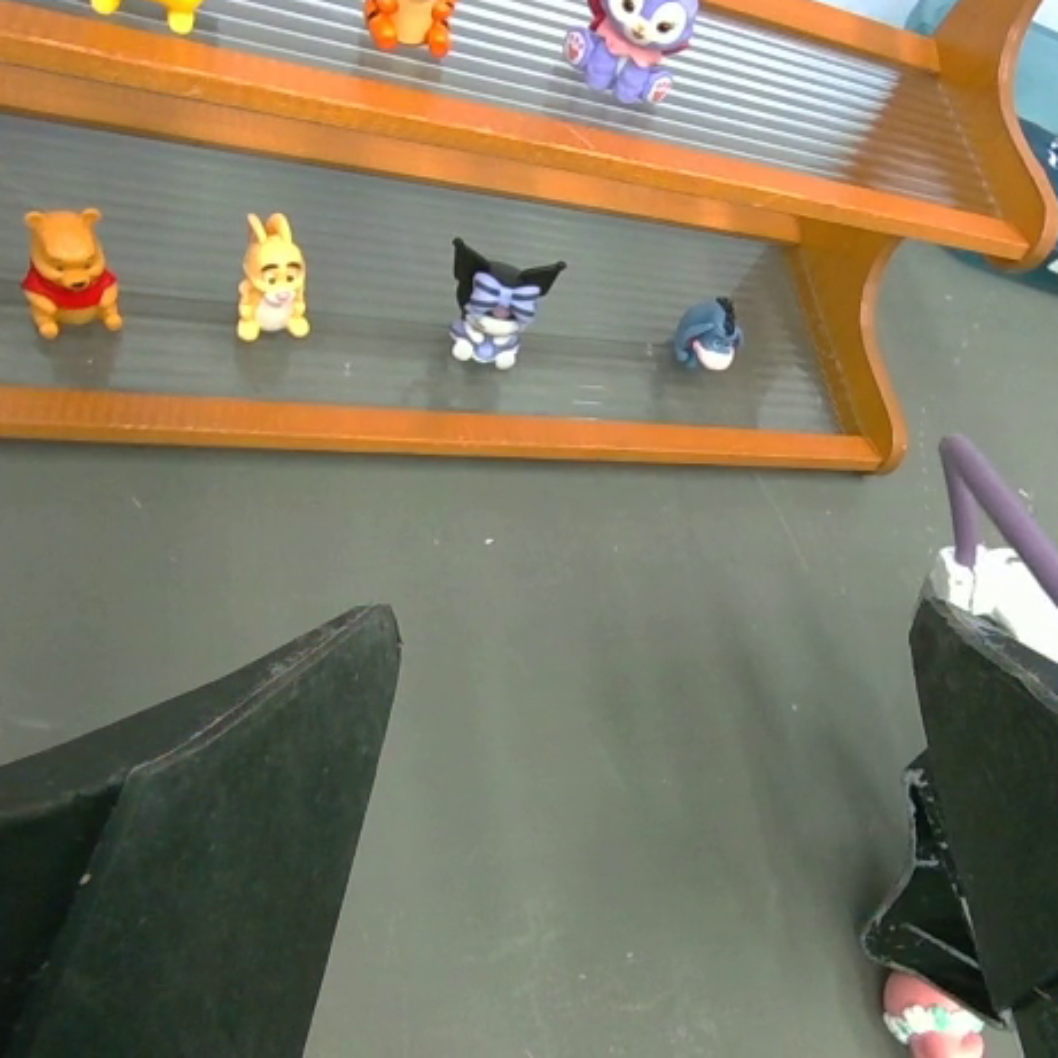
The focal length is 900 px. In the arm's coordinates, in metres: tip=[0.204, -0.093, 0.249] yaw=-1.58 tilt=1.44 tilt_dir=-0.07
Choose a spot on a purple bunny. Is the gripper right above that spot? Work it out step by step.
Purple bunny: pixel (646, 1)
Going straight down, the gripper lands at: (393, 865)
Error right in the image ≈ 0.011 m
Error up in the image ≈ 0.256 m
Image right, in the arm's axes = (cos(yaw), sin(yaw)) = (cos(-1.58), sin(-1.58)) = (-0.009, -1.000)
Image up, in the arm's axes = (-sin(yaw), cos(yaw)) = (1.000, -0.009)
Move = error right · image right + error up · image up = 0.011 · (-0.009, -1.000) + 0.256 · (1.000, -0.009) = (0.256, -0.013) m
Target = tip + move = (0.204, -0.093) + (0.256, -0.013) = (0.460, -0.106) m
Length of the move = √(0.256² + (-0.013)²) = 0.256 m
Lined up (within 0.02 m)? 0.256 ≥ 0.02, so no
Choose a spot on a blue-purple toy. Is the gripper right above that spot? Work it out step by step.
Blue-purple toy: pixel (708, 336)
Going straight down, the gripper lands at: (393, 865)
Error right in the image ≈ 0.112 m
Error up in the image ≈ 0.261 m
Image right, in the arm's axes = (cos(yaw), sin(yaw)) = (cos(-1.58), sin(-1.58)) = (-0.009, -1.000)
Image up, in the arm's axes = (-sin(yaw), cos(yaw)) = (1.000, -0.009)
Move = error right · image right + error up · image up = 0.112 · (-0.009, -1.000) + 0.261 · (1.000, -0.009) = (0.260, -0.114) m
Target = tip + move = (0.204, -0.093) + (0.260, -0.114) = (0.464, -0.207) m
Length of the move = √(0.260² + (-0.114)²) = 0.284 m
Lined up (within 0.02 m)? 0.284 ≥ 0.02, so no
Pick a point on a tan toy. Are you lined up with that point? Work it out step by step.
Tan toy: pixel (274, 290)
Going straight down, the gripper lands at: (393, 865)
Error right in the image ≈ -0.092 m
Error up in the image ≈ 0.209 m
Image right, in the arm's axes = (cos(yaw), sin(yaw)) = (cos(-1.58), sin(-1.58)) = (-0.009, -1.000)
Image up, in the arm's axes = (-sin(yaw), cos(yaw)) = (1.000, -0.009)
Move = error right · image right + error up · image up = -0.092 · (-0.009, -1.000) + 0.209 · (1.000, -0.009) = (0.210, 0.090) m
Target = tip + move = (0.204, -0.093) + (0.210, 0.090) = (0.414, -0.003) m
Length of the move = √(0.210² + 0.090²) = 0.228 m
Lined up (within 0.02 m)? 0.228 ≥ 0.02, so no
